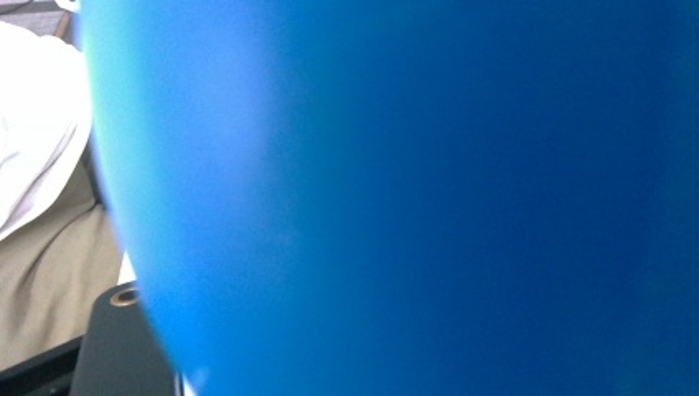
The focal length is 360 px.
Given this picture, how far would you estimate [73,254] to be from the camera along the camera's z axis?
0.917 ft

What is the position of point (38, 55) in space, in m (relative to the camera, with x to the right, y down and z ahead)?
(-0.278, -0.129, 0.320)

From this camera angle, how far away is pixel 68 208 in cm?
31.1

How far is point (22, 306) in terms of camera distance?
253 mm

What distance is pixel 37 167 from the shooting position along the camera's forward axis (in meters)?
0.29

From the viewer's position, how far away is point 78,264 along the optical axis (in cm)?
27.6

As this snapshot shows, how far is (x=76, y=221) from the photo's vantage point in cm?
30.3

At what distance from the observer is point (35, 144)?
0.29m

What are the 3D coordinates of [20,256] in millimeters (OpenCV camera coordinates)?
(-245, 43, 265)

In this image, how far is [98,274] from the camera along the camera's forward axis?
0.28 m

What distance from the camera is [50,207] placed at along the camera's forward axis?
0.30 m

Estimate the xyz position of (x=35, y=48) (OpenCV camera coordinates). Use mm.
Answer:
(-284, -136, 323)

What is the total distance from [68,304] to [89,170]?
14.0 cm
